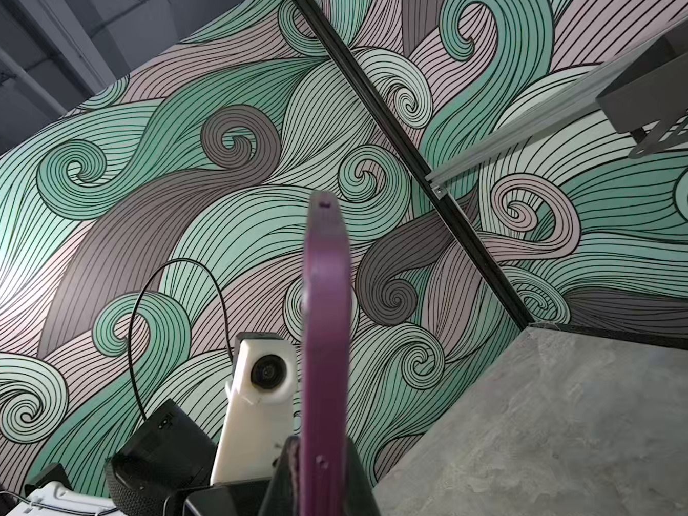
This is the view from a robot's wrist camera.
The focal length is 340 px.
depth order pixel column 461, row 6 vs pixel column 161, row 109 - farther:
pixel column 161, row 109
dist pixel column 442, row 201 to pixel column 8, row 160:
90 centimeters
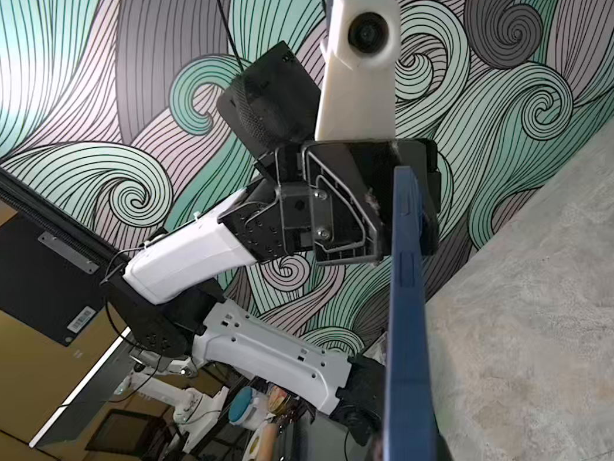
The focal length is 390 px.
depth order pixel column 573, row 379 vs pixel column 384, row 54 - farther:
pixel column 573, row 379
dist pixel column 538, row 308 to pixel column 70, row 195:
83 centimeters
